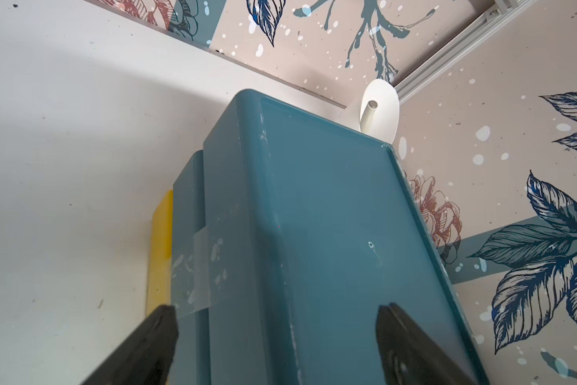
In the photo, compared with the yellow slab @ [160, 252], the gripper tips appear lower.
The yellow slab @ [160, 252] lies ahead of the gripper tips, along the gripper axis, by 13.1cm.
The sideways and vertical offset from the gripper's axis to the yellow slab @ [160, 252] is 11.5cm left and 10.0cm down.
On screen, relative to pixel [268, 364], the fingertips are higher.
